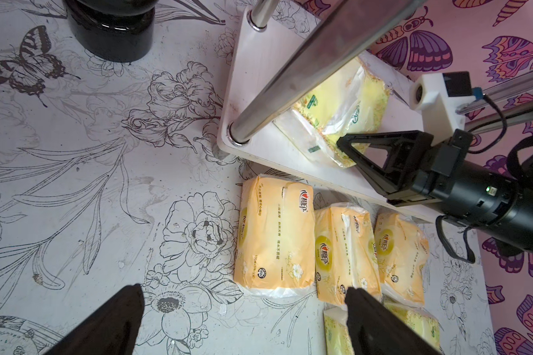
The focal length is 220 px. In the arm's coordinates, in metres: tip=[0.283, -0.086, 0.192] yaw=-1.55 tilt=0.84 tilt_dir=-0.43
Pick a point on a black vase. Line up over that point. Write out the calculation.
Black vase: at (110, 14)
Spot straight below the gripper: (177, 261)
Gap right in the image ≈ -0.091 m
Gap up in the image ≈ 0.217 m
Image right, in the arm's axes = (cos(yaw), sin(yaw)) = (cos(-1.55), sin(-1.55)) = (0.021, -1.000)
Image up, in the arm's axes = (-sin(yaw), cos(yaw)) = (1.000, 0.021)
Move = gap right * image right + gap up * image up = -0.091 * (0.021, -1.000) + 0.217 * (1.000, 0.021) = (0.215, 0.096) m
Target = tip + move = (0.283, -0.086) + (0.215, 0.096) = (0.498, 0.010) m
Distance to move = sqrt(0.215^2 + 0.096^2) = 0.235 m
Lined up before the move (within 0.02 m)? 0.235 >= 0.02, so no
